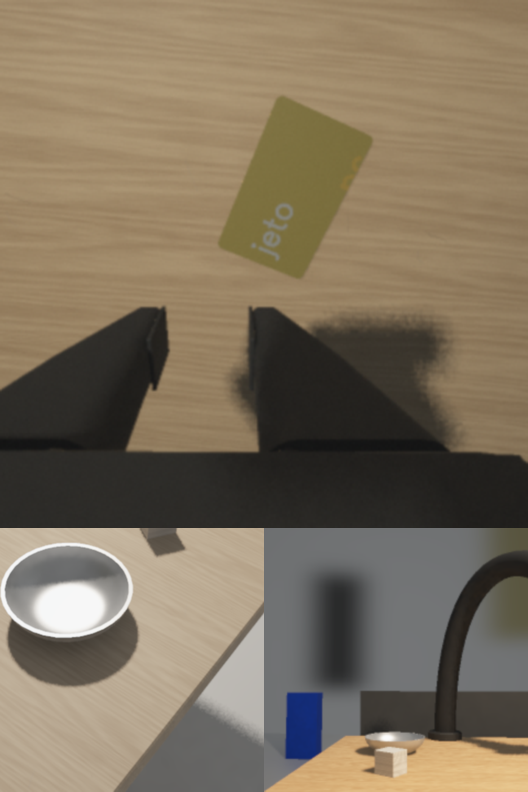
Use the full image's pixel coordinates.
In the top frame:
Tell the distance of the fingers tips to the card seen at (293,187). 10.5 cm.
